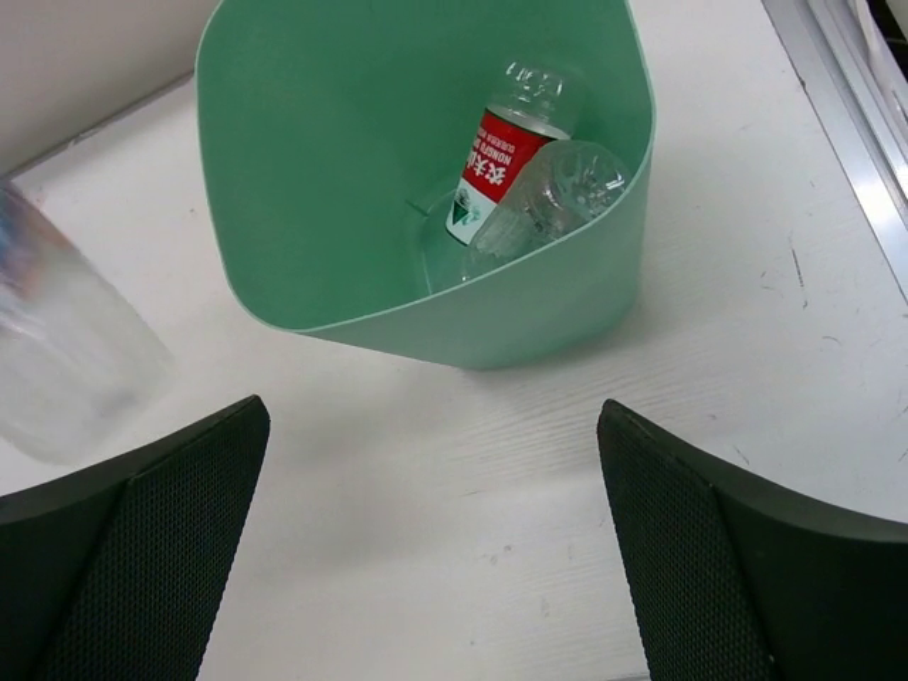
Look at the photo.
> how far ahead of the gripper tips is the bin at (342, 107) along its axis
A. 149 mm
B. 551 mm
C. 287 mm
C
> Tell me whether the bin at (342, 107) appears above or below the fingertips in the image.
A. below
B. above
B
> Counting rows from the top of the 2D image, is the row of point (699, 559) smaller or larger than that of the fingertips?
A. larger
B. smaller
A
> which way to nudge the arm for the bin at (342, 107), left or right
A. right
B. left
B
